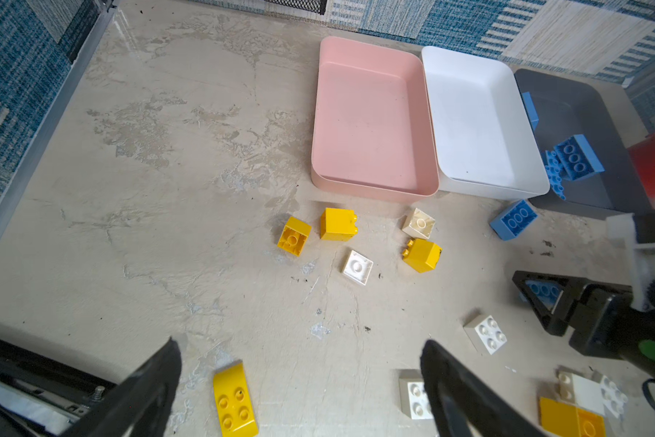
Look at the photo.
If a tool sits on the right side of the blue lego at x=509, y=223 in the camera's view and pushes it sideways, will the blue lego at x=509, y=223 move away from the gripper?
no

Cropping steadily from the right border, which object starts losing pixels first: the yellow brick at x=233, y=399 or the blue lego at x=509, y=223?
the blue lego

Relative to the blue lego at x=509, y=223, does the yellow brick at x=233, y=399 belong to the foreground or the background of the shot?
the foreground

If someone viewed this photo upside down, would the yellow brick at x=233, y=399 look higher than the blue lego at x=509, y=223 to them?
yes

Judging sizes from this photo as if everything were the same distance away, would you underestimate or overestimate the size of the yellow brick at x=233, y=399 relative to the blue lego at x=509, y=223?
overestimate

